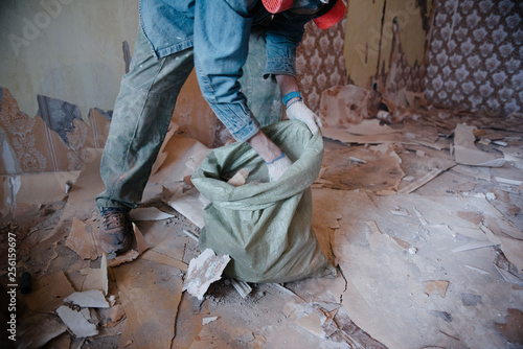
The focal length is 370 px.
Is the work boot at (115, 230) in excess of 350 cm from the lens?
no
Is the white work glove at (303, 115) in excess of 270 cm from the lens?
no
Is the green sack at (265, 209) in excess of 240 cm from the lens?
no
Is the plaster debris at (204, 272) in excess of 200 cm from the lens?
no
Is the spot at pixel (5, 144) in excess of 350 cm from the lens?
no
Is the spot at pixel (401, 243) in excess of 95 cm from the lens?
yes
